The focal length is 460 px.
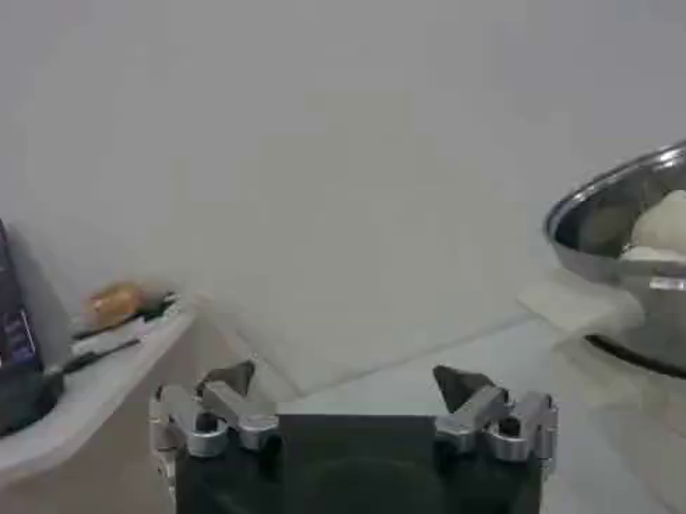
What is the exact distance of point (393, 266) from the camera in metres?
0.70

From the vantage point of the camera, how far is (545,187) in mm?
650

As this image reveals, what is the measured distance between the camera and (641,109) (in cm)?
60.7

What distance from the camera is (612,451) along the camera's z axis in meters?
0.43

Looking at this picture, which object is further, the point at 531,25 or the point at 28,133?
the point at 28,133

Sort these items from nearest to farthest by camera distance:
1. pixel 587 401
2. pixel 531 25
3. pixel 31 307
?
pixel 587 401 < pixel 531 25 < pixel 31 307

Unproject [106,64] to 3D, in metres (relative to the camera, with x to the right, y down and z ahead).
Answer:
(-0.347, -0.282, 0.658)

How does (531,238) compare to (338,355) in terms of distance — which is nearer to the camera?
(531,238)

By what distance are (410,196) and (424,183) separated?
0.086ft

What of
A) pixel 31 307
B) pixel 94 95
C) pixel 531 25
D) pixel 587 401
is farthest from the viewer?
pixel 31 307

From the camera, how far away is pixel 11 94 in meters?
0.68

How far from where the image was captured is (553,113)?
0.62 metres

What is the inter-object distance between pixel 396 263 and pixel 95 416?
438mm

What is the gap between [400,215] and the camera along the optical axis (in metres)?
0.68

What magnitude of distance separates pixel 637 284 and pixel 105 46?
0.72m

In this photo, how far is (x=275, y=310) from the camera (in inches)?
28.86

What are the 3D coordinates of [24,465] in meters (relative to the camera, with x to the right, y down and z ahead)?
(-0.293, 0.192, 0.407)

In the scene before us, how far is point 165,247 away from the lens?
2.365 ft

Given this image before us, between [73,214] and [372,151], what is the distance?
486 mm

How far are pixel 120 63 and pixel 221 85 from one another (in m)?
0.15

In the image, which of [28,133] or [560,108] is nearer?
[560,108]

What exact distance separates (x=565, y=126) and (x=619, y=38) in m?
0.12

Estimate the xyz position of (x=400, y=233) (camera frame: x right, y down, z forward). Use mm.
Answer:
(84, -34, 685)
